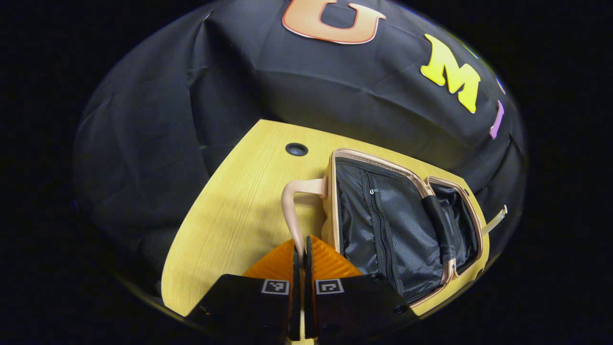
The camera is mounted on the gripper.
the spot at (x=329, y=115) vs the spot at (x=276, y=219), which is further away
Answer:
The spot at (x=329, y=115).
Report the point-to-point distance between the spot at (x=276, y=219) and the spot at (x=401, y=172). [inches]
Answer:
11.1 inches.
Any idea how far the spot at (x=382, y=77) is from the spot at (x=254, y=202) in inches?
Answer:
19.3 inches.
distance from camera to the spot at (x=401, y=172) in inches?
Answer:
11.6 inches.
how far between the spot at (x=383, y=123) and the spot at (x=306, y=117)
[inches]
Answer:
9.9 inches.
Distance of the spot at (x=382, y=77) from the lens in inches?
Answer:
12.5 inches.
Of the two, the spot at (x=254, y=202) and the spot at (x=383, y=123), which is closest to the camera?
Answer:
The spot at (x=254, y=202).
